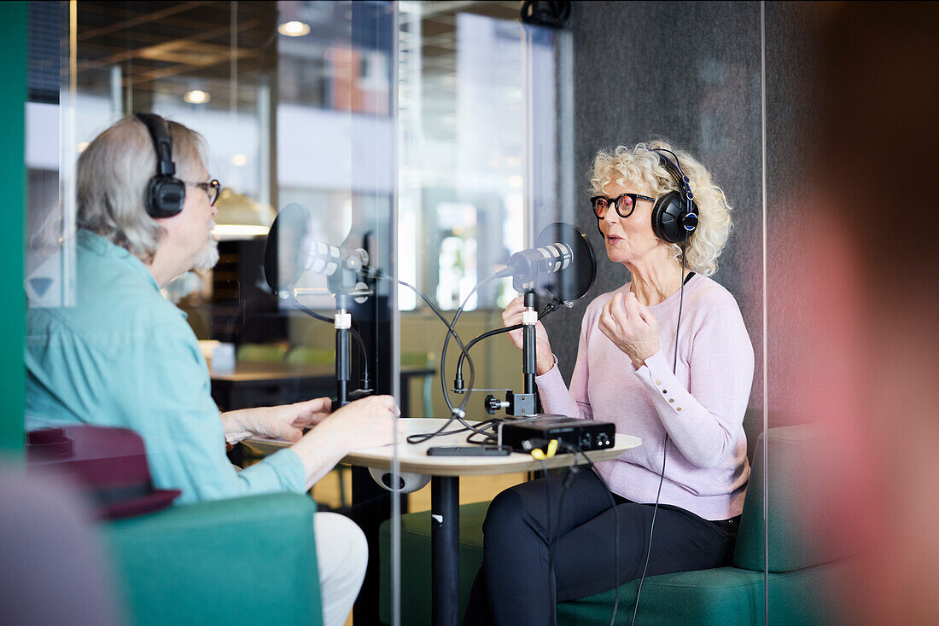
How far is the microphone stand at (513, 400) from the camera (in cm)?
181.0
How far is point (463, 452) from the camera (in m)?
1.53
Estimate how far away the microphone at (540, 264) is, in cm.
194.7
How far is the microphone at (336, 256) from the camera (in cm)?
182.5
